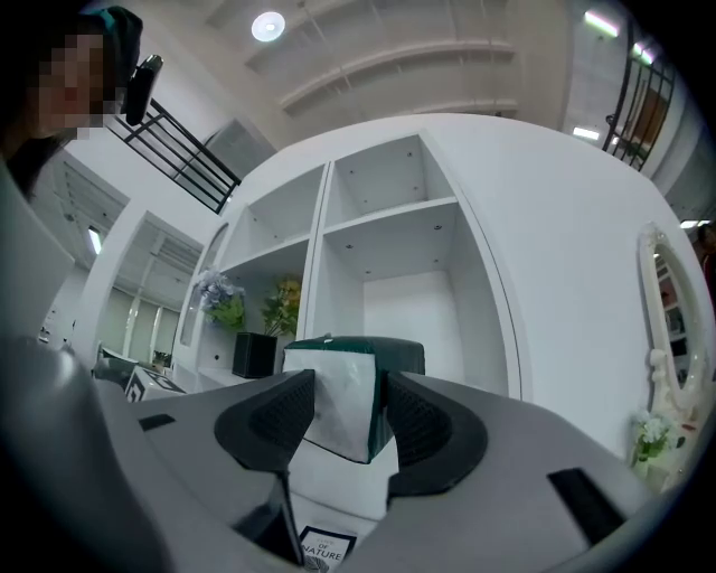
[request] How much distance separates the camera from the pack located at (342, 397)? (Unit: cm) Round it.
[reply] Roughly 9 centimeters
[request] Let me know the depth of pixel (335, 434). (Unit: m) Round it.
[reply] Roughly 0.08 meters
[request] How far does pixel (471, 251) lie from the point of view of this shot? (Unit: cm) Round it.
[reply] Roughly 23 centimeters
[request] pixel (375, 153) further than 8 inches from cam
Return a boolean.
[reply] True
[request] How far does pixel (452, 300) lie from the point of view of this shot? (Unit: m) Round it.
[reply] Roughly 0.41 meters
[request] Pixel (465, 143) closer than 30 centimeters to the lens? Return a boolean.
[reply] False
